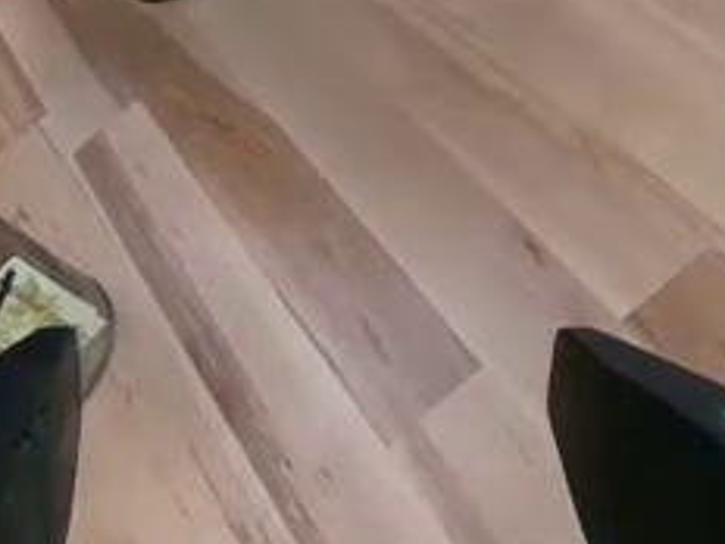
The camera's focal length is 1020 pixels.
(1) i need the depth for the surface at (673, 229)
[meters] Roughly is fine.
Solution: 0.35
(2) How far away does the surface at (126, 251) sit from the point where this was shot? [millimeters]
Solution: 451
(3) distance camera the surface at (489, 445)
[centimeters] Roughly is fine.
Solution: 35
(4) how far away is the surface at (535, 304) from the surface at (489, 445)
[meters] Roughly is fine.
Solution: 0.05
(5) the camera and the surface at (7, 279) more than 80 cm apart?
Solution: Nope.
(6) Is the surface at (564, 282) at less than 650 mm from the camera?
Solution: Yep.
